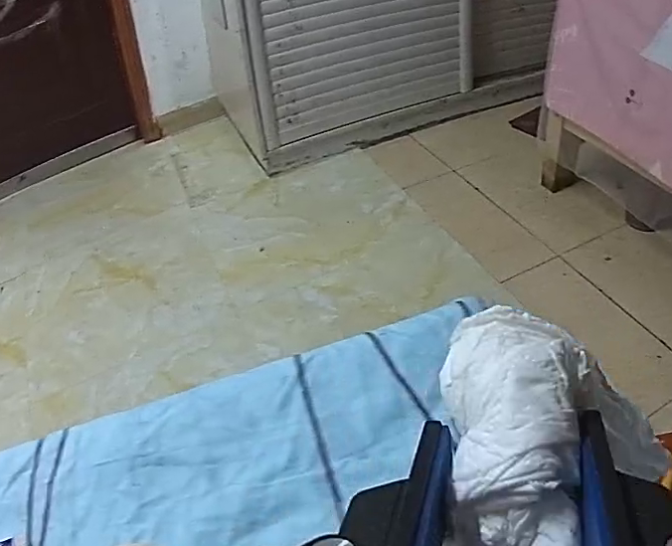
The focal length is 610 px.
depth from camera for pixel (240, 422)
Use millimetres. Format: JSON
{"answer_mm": 303}
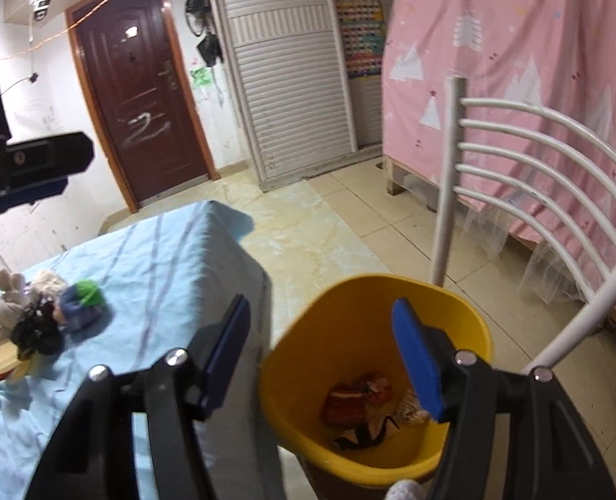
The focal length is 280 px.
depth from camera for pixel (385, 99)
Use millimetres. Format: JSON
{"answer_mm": 1303}
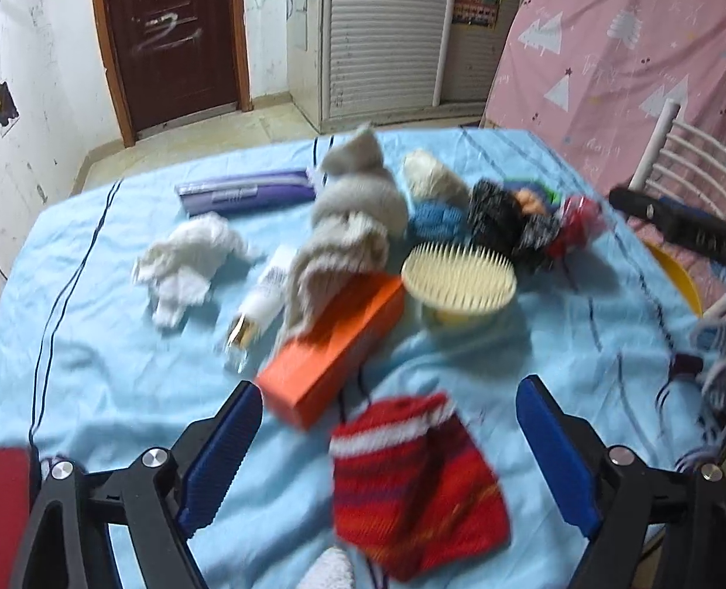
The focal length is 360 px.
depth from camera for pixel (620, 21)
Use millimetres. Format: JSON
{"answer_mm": 782}
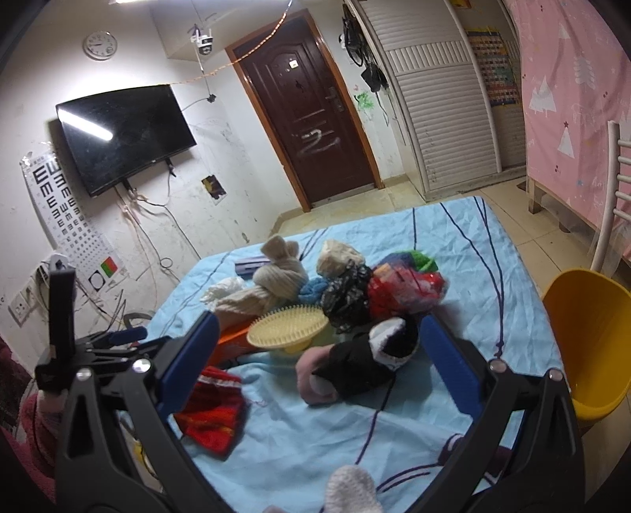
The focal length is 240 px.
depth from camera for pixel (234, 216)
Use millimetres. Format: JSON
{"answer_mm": 1891}
